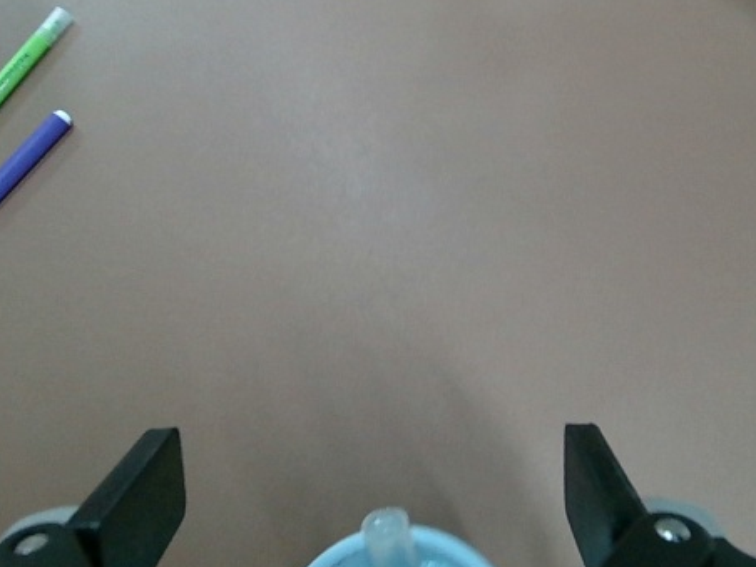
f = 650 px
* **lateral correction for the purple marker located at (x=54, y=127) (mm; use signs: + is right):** -265
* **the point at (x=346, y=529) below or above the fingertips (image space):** below
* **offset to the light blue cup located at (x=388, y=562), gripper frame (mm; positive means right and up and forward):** 2, -70, 49
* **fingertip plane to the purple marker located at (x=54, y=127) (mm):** 344
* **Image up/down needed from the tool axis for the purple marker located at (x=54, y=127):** up
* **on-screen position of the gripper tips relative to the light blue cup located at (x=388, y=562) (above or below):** above
